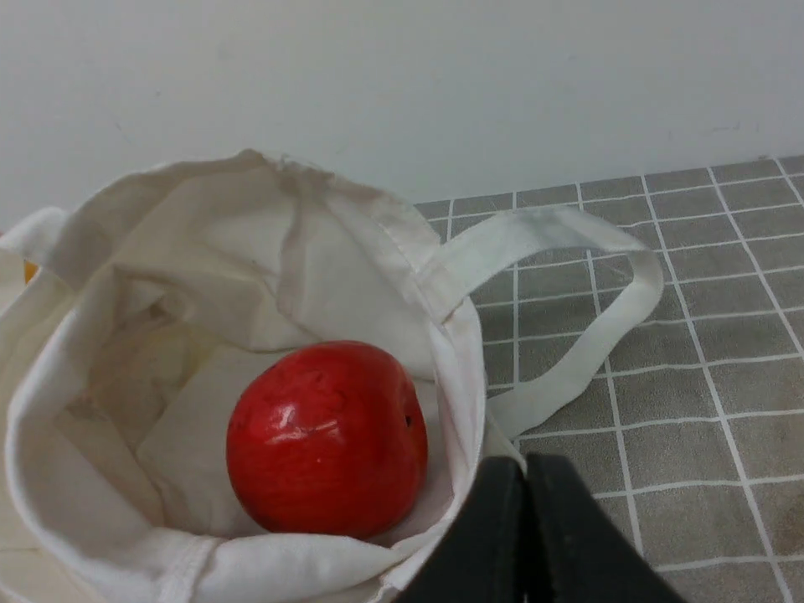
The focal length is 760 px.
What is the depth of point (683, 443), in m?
0.356
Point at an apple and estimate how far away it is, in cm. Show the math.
Location: (326, 439)
Opposite edges: (226, 440), (427, 440)
Apparent span = 427 - 226 = 201 px
True span ≈ 8.0 cm
Depth = focal length * true span / apparent span = 760 * 8.0 / 201 = 30.2 cm
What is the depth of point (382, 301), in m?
0.367
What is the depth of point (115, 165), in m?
0.596
